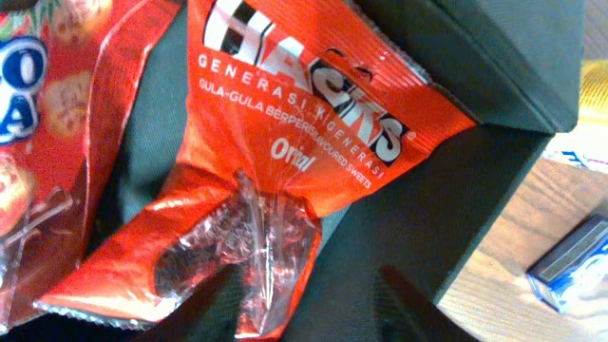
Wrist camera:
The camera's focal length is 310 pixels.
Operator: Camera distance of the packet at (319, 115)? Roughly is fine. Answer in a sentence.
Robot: That's 122 millimetres.
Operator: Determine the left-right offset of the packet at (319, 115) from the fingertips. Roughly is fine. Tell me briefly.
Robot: 6 millimetres to the right, roughly.
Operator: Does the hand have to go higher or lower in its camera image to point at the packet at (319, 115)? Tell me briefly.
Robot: In the picture, up.
